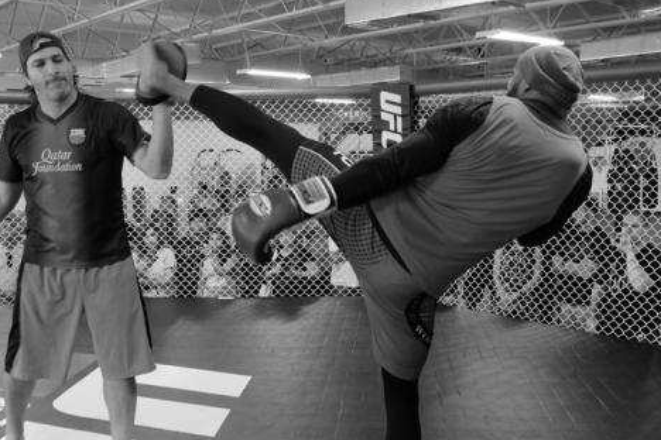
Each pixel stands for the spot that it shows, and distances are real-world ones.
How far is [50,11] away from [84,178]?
43.3 ft

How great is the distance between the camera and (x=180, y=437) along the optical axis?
98.7 inches

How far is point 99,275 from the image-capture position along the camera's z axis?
2.10 meters

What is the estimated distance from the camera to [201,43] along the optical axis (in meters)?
15.2

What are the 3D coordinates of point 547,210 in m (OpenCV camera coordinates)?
(0.49, -0.02, 1.57)

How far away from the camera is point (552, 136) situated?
1.51 meters

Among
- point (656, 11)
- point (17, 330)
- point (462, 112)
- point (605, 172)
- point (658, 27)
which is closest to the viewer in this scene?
point (462, 112)

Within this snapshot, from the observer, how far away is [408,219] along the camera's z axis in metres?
1.59

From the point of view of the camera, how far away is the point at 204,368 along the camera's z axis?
10.8 ft

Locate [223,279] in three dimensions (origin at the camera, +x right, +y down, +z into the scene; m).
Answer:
(-0.72, 0.41, 4.78)

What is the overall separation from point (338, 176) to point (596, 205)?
2839 millimetres

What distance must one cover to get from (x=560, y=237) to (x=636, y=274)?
461mm

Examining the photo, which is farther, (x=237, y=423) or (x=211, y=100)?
(x=237, y=423)

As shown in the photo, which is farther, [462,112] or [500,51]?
[500,51]

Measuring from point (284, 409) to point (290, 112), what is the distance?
2620 mm

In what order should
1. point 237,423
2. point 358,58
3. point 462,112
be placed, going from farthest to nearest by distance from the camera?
point 358,58
point 237,423
point 462,112

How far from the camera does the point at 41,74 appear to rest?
2041 millimetres

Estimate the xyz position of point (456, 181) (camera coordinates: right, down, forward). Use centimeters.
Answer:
(28, -8, 152)

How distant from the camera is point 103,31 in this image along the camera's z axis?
15.5m

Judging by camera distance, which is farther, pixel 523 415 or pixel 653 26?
pixel 653 26

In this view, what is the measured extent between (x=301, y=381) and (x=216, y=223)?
1833 mm

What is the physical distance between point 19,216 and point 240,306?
1533 mm

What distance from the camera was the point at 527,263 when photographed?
4180 mm
